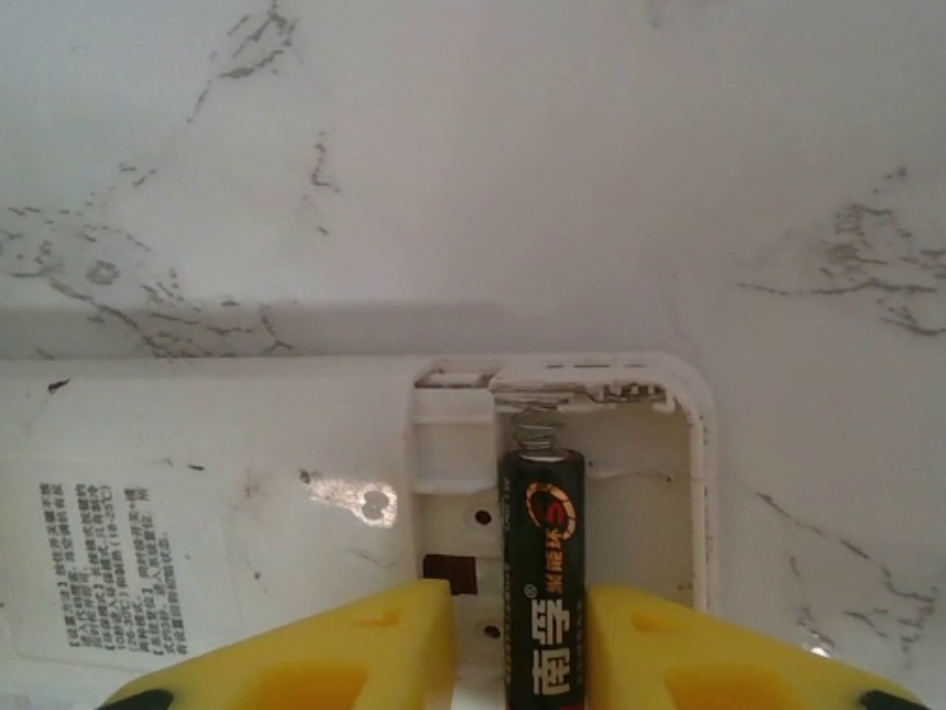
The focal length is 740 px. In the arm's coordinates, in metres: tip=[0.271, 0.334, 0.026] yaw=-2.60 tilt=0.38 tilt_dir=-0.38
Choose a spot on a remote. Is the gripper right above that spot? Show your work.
Remote: at (195, 497)
Where the gripper would land: (517, 618)
Offset right in the image ≈ -0.043 m
Offset up in the image ≈ 0.013 m
Image right, in the arm's axes = (cos(yaw), sin(yaw)) = (cos(-2.60), sin(-2.60)) = (-0.857, -0.516)
Image up, in the arm's axes = (-sin(yaw), cos(yaw)) = (0.516, -0.857)
Move = offset right × image right + offset up × image up = -0.043 × (-0.857, -0.516) + 0.013 × (0.516, -0.857) = (0.044, 0.011) m
Target = tip + move = (0.271, 0.334) + (0.044, 0.011) = (0.315, 0.345) m
Length of the move = √(0.044² + 0.011²) = 0.045 m
Lined up (within 0.02 m)? 0.045 ≥ 0.02, so no
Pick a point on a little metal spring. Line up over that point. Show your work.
Little metal spring: at (540, 422)
Where the gripper would land: (517, 618)
Offset right in the image ≈ 0.001 m
Offset up in the image ≈ 0.024 m
Image right, in the arm's axes = (cos(yaw), sin(yaw)) = (cos(-2.60), sin(-2.60)) = (-0.857, -0.516)
Image up, in the arm's axes = (-sin(yaw), cos(yaw)) = (0.516, -0.857)
Move = offset right × image right + offset up × image up = 0.001 × (-0.857, -0.516) + 0.024 × (0.516, -0.857) = (0.012, -0.021) m
Target = tip + move = (0.271, 0.334) + (0.012, -0.021) = (0.283, 0.313) m
Length of the move = √(0.012² + (-0.021)²) = 0.024 m
Already lined up (within 0.02 m)? 0.024 ≥ 0.02, so no
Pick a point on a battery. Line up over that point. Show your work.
Battery: at (544, 572)
Where the gripper would land: (517, 618)
Offset right in the image ≈ 0.004 m
Offset up in the image ≈ 0.009 m
Image right, in the arm's axes = (cos(yaw), sin(yaw)) = (cos(-2.60), sin(-2.60)) = (-0.857, -0.516)
Image up, in the arm's axes = (-sin(yaw), cos(yaw)) = (0.516, -0.857)
Move = offset right × image right + offset up × image up = 0.004 × (-0.857, -0.516) + 0.009 × (0.516, -0.857) = (0.001, -0.010) m
Target = tip + move = (0.271, 0.334) + (0.001, -0.010) = (0.272, 0.324) m
Length of the move = √(0.001² + (-0.010)²) = 0.010 m
Already lined up (within 0.02 m)? 0.010 < 0.02, so yes
